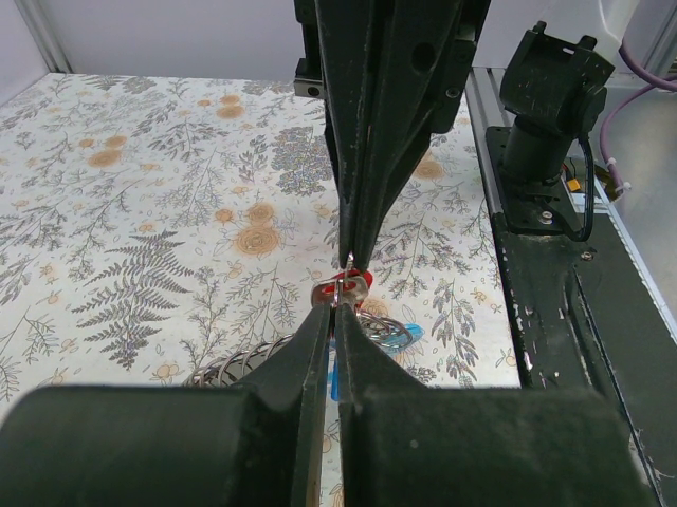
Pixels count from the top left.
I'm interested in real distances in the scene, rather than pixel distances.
distance the spot at pixel (47, 363) to the spot at pixel (266, 302) ... 17.5 centimeters.
the spot at pixel (111, 59) observed depth ... 73.6 centimeters.
depth reading for the spot at pixel (426, 364) ... 31.4 centimeters.
the spot at pixel (254, 311) distance from viewpoint ... 35.1 centimeters.
the spot at pixel (287, 317)–the spot at pixel (231, 152) distance ... 27.3 centimeters.
sensor-to-spot at pixel (47, 363) distance ... 31.8 centimeters.
the spot at pixel (254, 311) / the spot at pixel (111, 59) distance ... 65.5 centimeters.
